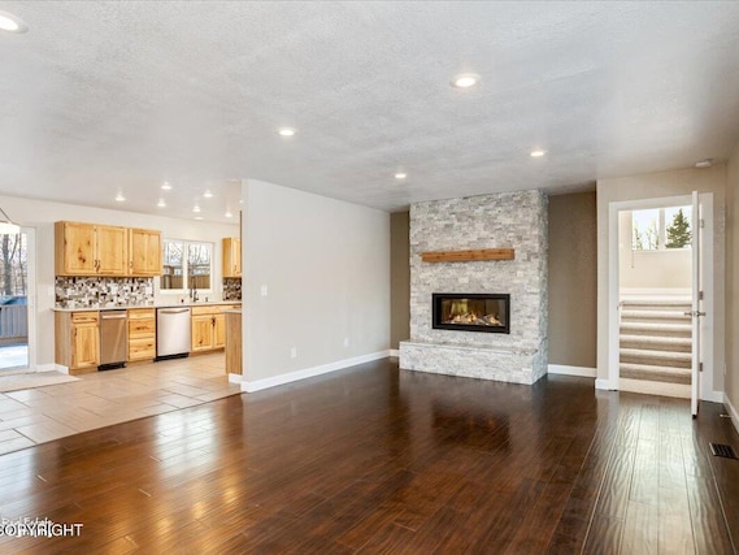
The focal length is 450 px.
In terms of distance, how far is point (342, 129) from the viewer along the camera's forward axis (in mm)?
3602

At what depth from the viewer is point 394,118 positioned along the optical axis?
133 inches

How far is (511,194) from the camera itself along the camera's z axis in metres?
6.20

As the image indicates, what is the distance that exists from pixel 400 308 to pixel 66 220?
5.52m

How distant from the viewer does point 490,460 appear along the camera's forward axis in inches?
130

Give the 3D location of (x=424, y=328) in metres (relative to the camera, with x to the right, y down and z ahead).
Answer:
(0.82, 0.77, 6.89)

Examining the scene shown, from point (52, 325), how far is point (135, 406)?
10.5ft

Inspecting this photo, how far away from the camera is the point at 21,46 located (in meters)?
2.25

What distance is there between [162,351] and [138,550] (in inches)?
228

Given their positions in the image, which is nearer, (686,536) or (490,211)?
(686,536)

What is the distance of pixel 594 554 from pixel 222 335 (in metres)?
7.27

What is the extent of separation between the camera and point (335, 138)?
3.82 metres

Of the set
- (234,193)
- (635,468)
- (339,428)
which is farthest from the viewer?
(234,193)

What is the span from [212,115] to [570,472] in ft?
11.6

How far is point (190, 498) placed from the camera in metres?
2.66

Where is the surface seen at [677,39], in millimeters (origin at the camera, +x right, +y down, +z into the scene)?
(1541, -1191, 2314)

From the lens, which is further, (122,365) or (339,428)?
(122,365)

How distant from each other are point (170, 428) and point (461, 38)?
3775 mm

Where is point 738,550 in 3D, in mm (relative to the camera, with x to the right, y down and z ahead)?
(1775, 1314, 2234)

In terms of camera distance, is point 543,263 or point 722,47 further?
point 543,263

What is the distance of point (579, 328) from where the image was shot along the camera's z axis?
6271 millimetres

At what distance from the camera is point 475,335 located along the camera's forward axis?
6495 millimetres

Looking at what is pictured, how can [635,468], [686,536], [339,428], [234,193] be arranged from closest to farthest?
[686,536] → [635,468] → [339,428] → [234,193]
